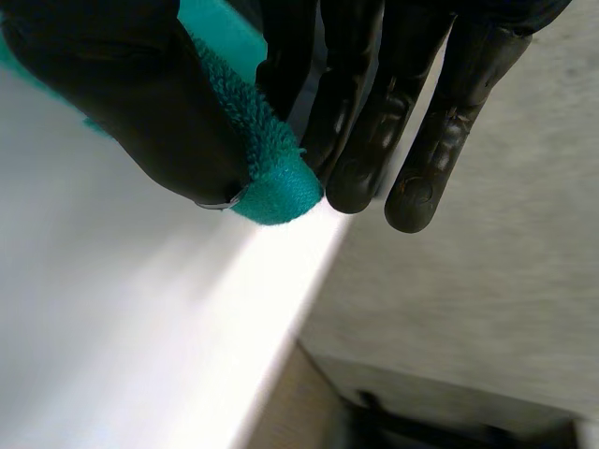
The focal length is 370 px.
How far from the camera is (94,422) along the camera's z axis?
26.3cm

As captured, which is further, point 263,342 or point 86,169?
point 263,342

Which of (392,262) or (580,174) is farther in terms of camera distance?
(392,262)

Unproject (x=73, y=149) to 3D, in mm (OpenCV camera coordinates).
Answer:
(-151, -49, 249)

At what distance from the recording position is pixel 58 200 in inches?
9.55

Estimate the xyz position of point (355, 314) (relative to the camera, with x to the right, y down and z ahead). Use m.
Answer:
(0.179, 0.284, 1.122)

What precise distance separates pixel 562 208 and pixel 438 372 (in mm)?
665

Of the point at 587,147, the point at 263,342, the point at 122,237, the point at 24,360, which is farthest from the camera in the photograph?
the point at 587,147

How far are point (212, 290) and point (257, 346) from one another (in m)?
0.09

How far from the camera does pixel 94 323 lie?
0.863 ft

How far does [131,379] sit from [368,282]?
0.79 meters

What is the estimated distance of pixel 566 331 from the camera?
0.83 meters

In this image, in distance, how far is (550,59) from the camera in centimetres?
55.3

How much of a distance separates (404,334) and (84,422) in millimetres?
961

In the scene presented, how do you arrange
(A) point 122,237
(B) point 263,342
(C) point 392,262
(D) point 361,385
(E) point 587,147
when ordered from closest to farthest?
(A) point 122,237
(B) point 263,342
(E) point 587,147
(C) point 392,262
(D) point 361,385

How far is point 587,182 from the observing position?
63.4 cm

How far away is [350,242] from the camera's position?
3.098ft

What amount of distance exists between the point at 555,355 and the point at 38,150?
43.17 inches

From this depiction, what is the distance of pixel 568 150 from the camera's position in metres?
0.61

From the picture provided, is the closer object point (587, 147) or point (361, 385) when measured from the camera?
point (587, 147)

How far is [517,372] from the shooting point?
98.2 cm

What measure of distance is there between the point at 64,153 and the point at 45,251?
65 mm

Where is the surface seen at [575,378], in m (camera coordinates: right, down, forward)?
(0.694, 0.391, 0.909)
